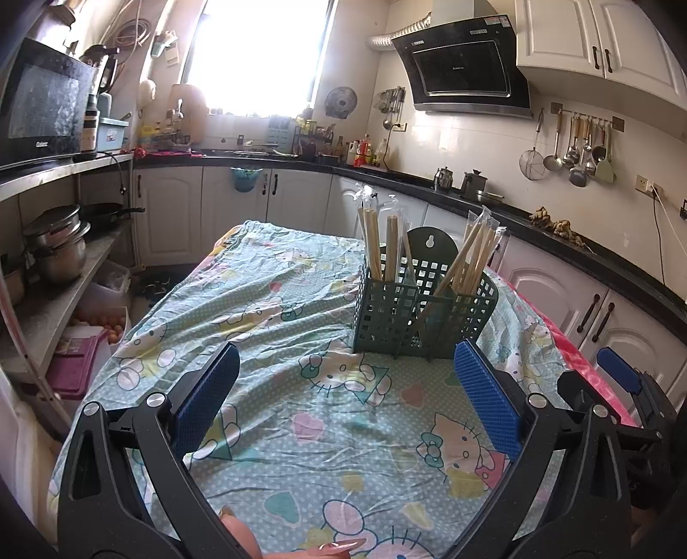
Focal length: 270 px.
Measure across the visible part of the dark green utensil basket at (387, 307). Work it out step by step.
Physical size ≈ 17.5 cm
Opposite edges: (420, 356), (435, 228)
Size in pixels = √((435 - 420)² + (356 - 228)²) = 129 px
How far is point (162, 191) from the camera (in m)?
1.156
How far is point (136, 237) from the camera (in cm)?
114.9
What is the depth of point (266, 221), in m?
1.572
